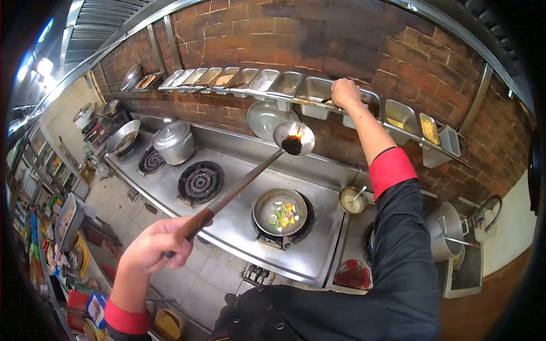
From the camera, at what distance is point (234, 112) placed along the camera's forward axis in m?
1.032

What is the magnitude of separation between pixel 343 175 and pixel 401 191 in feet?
2.529

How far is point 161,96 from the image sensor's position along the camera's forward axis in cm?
118.8

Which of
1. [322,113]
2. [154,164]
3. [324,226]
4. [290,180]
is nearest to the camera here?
[322,113]

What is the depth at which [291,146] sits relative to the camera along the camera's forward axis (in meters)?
0.559

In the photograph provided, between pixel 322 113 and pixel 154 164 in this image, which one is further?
pixel 154 164

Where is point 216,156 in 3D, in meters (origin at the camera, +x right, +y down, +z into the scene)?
(-0.437, -0.111, 1.254)

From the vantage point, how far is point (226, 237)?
0.871 metres

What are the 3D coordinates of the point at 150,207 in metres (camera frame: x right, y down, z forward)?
(-1.098, 0.321, 1.228)

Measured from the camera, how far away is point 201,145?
1.346m

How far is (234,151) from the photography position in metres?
1.259

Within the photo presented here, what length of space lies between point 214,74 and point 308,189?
845 mm

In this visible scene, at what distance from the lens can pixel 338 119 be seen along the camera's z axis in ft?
2.634

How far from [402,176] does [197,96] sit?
3.913 ft

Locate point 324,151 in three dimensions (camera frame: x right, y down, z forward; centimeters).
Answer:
(27.2, -10.6, 93.3)

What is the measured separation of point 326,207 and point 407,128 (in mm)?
623

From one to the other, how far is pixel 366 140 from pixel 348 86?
0.176m

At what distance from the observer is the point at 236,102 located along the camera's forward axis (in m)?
0.966

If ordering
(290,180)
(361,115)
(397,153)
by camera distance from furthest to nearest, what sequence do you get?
(290,180), (361,115), (397,153)

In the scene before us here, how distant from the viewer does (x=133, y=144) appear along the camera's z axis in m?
1.360

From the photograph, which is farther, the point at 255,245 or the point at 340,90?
the point at 255,245

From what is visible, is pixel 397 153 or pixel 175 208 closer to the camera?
pixel 397 153

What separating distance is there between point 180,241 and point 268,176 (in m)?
0.906
